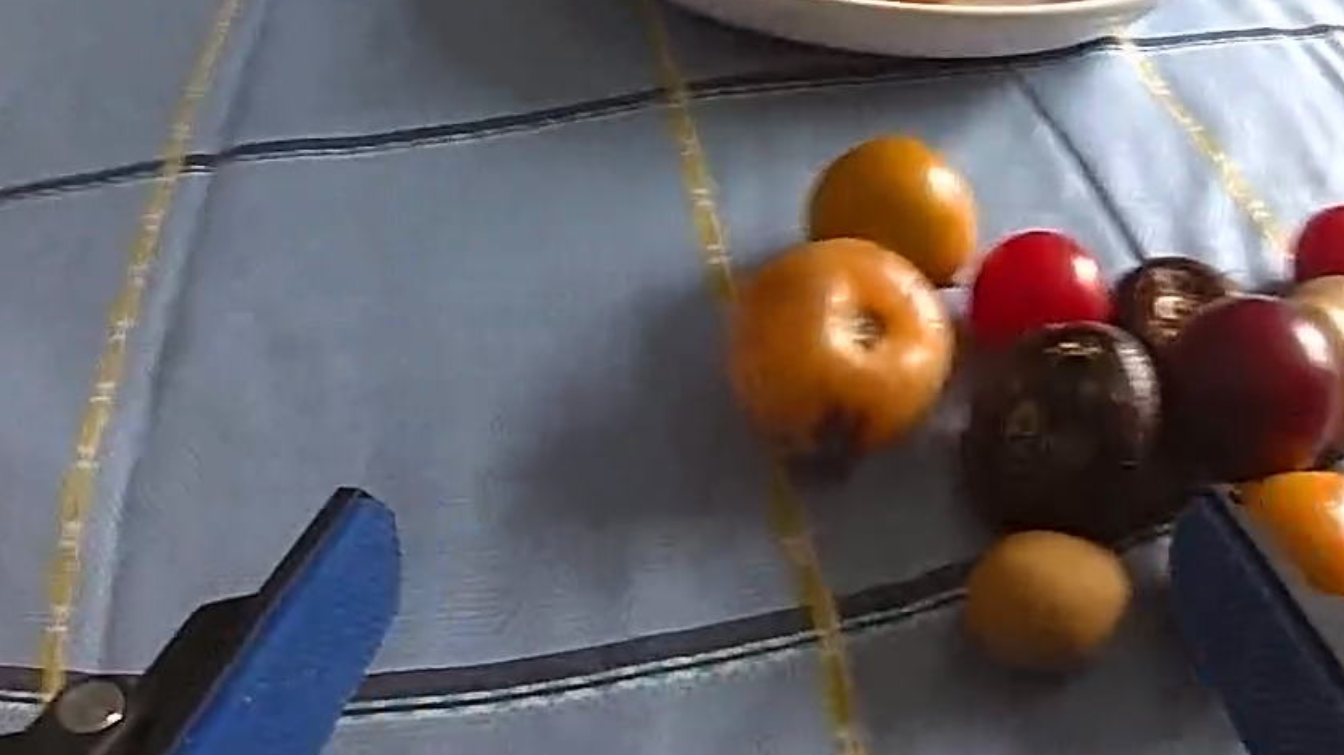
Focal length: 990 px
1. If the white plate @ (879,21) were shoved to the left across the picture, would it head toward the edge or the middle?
The middle.
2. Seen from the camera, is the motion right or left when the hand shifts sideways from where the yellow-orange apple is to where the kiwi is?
Right.
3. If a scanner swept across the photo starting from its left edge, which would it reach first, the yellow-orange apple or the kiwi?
The yellow-orange apple.
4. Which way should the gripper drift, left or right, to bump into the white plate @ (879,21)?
Right.
